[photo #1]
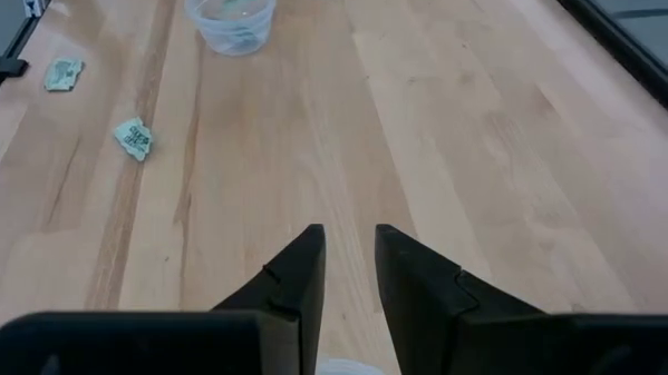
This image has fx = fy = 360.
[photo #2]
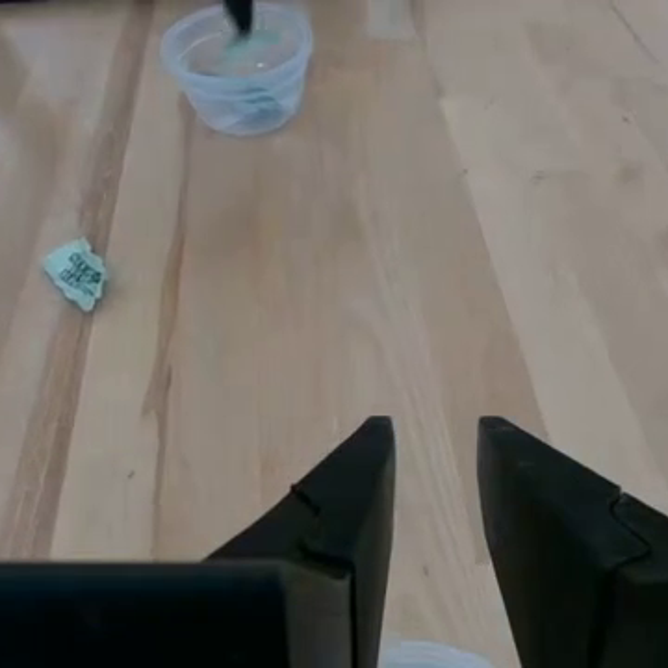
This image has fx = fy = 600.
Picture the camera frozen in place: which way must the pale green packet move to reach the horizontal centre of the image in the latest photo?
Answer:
right
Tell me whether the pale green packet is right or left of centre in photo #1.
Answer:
left
